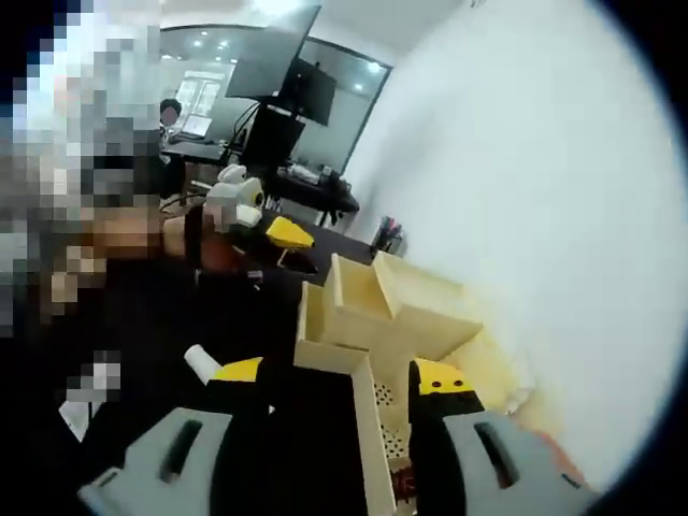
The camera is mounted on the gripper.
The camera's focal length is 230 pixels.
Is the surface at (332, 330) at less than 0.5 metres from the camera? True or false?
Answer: True.
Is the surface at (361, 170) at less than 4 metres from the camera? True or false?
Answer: True.
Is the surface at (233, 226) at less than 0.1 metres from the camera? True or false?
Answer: False.
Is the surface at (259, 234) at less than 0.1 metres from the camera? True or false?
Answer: False.
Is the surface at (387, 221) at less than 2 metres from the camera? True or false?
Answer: True.
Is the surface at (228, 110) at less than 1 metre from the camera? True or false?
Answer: False.
